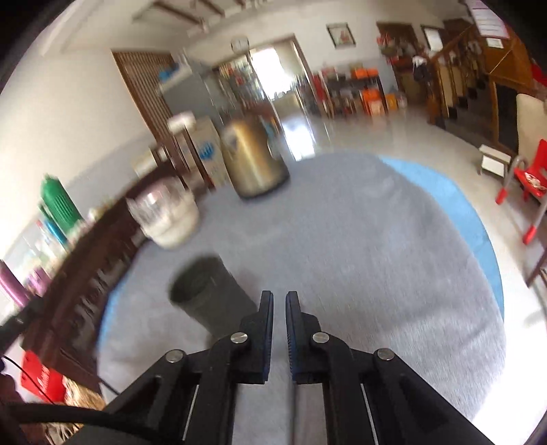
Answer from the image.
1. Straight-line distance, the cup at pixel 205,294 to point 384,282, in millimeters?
200
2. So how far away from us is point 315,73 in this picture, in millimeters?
3202
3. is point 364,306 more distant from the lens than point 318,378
yes
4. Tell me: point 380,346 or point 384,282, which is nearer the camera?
point 380,346
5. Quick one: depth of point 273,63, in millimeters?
3309
